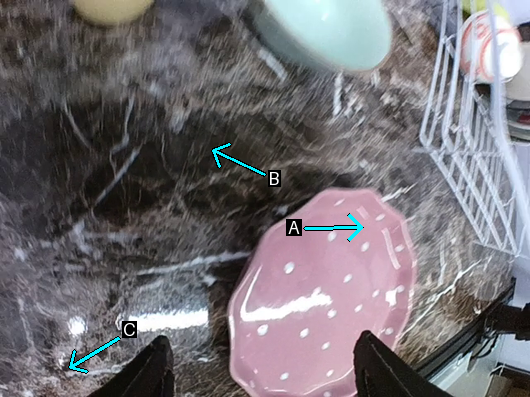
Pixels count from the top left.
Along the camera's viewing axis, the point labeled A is 226 millimeters out.
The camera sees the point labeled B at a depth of 181 millimeters.
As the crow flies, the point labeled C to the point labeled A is 243 millimeters.
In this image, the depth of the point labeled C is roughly 135 millimeters.
